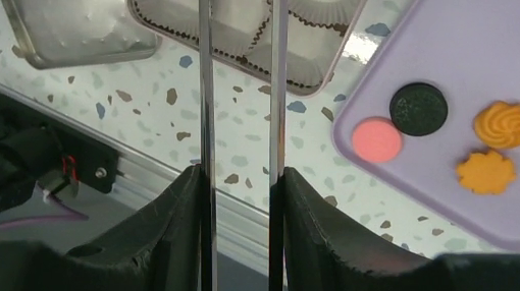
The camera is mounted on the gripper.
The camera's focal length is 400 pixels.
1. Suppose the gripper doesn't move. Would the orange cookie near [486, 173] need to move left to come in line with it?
yes
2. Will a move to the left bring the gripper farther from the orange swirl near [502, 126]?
yes
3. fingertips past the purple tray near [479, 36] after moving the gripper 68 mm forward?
no
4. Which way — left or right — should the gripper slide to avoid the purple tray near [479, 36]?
left
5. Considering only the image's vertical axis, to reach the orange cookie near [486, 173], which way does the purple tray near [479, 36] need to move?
down
